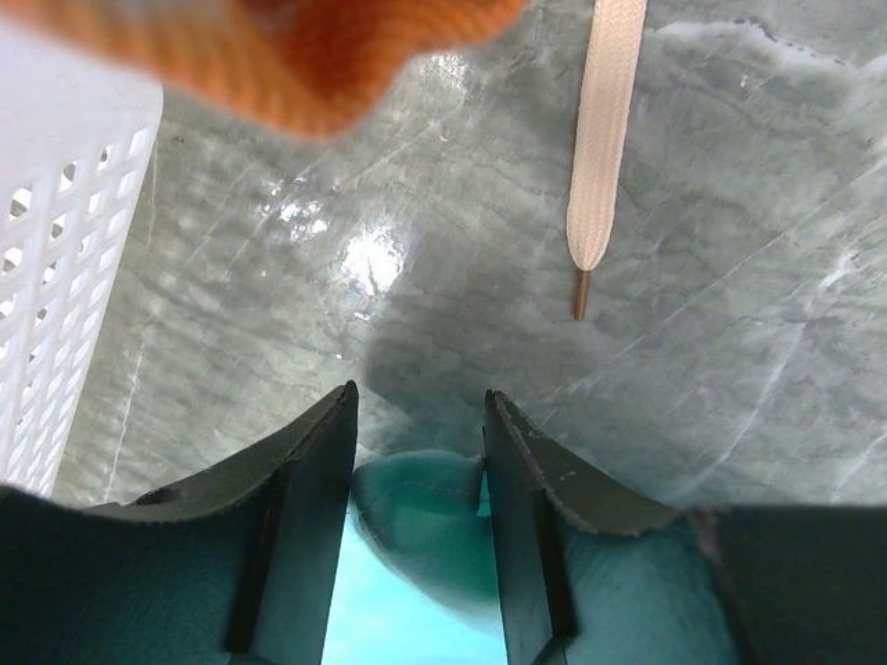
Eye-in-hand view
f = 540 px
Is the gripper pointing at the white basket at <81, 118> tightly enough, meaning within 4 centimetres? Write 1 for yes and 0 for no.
0

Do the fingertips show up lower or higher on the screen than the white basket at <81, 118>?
lower

